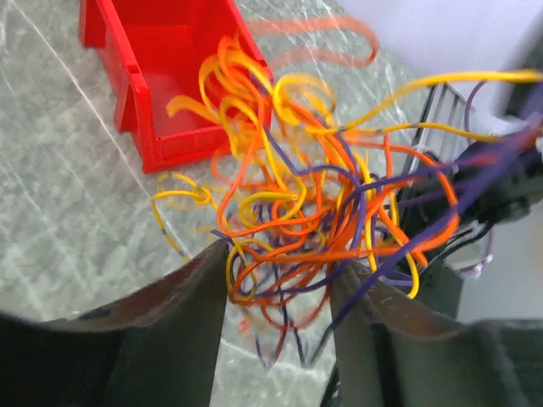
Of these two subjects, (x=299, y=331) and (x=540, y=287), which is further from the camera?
(x=540, y=287)

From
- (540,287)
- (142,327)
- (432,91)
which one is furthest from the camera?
(432,91)

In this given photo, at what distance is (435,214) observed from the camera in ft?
1.415

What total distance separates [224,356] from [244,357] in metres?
0.017

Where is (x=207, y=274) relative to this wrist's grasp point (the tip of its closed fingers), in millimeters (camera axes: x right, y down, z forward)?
(-22, 2, -42)

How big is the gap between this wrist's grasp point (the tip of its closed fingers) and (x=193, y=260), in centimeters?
4.0

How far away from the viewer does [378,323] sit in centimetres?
6.9

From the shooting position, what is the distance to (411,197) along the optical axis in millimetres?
458

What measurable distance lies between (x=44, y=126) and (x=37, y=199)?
0.062m

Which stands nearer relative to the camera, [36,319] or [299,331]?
[36,319]

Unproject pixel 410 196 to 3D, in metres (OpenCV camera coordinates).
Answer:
(0.178, -0.009, 0.460)

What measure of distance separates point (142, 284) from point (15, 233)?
9.1cm

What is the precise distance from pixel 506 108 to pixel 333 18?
54.3 centimetres

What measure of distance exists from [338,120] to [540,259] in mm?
409

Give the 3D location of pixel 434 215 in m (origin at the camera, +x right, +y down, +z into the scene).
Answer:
(0.198, 0.015, 0.431)

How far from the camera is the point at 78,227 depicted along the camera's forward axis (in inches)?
11.03

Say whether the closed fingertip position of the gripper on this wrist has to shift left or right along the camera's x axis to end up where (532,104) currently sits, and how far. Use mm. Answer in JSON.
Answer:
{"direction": "right", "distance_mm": 48}

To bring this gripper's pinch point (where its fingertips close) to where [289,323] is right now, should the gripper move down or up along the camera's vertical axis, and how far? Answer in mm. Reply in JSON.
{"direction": "down", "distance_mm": 88}

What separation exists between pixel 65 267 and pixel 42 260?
0.049 ft

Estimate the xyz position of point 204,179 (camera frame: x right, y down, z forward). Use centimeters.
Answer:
(-6.2, -2.2, 34.3)

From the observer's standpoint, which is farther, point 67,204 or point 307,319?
point 307,319

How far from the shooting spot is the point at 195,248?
314 millimetres

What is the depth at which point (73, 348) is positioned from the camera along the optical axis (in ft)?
0.148

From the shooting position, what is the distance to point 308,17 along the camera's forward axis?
0.518m

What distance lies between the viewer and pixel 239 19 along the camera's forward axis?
13.10 inches

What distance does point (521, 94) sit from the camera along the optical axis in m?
0.070

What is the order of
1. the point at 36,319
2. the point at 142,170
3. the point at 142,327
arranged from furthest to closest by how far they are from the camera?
the point at 142,170 → the point at 36,319 → the point at 142,327
